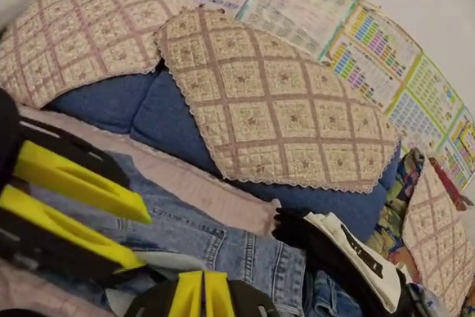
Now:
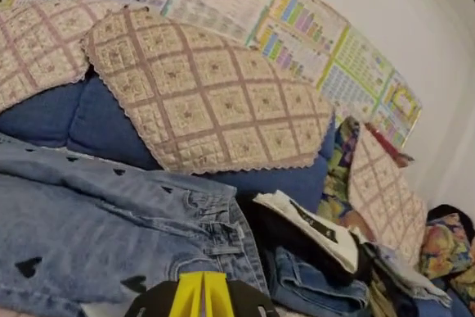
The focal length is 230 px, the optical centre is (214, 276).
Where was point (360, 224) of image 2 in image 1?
[409, 263]
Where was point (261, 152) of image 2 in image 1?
[320, 171]
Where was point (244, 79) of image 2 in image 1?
[312, 94]
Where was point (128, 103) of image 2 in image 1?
[194, 101]
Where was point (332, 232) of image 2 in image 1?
[379, 266]
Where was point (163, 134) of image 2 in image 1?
[224, 137]
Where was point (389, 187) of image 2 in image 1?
[445, 229]
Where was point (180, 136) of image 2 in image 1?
[241, 142]
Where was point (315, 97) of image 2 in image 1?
[382, 122]
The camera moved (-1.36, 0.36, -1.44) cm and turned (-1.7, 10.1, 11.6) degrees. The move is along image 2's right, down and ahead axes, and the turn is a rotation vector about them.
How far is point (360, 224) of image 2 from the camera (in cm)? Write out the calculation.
Same point in image 1: (409, 263)
Lens distortion: too large to triangulate
Depth: about 126.3 cm
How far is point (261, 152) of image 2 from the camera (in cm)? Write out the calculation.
Same point in image 1: (320, 171)
Lens distortion: too large to triangulate
Depth: about 99.4 cm
